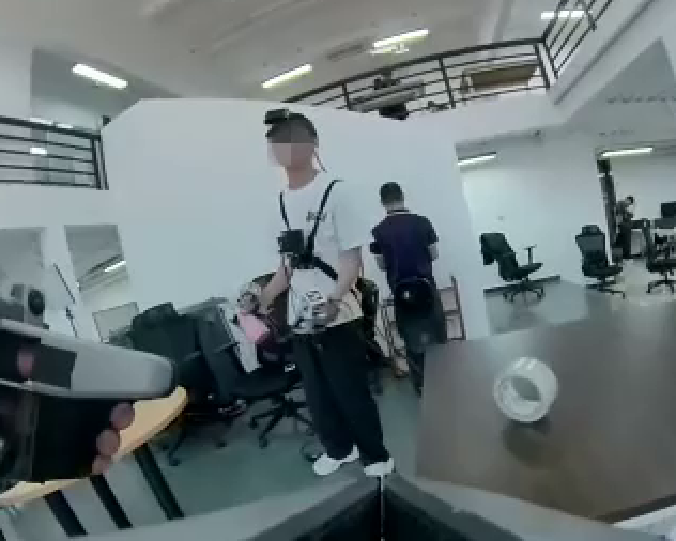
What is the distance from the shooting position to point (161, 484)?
1.185 metres

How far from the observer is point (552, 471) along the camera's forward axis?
347mm

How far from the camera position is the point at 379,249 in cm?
240.5

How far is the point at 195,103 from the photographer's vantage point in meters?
3.509

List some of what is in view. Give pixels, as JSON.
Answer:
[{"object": "roll", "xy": [527, 392]}]

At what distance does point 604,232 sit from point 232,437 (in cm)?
649.7

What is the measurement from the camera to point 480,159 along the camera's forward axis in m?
5.055

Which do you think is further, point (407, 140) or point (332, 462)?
point (407, 140)

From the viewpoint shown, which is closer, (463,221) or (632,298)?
(463,221)

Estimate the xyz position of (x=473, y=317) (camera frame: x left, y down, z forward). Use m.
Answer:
(-1.274, 0.424, 2.841)

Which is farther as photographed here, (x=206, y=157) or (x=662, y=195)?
(x=662, y=195)

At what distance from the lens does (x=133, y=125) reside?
379.4 centimetres

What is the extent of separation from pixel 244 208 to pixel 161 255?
4.186ft

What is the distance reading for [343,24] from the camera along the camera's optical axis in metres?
6.597

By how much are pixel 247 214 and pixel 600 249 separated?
17.129ft

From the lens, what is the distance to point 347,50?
7209 mm

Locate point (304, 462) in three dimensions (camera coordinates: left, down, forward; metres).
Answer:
(0.241, 1.221, 1.851)

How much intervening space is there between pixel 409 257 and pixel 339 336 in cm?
104.1
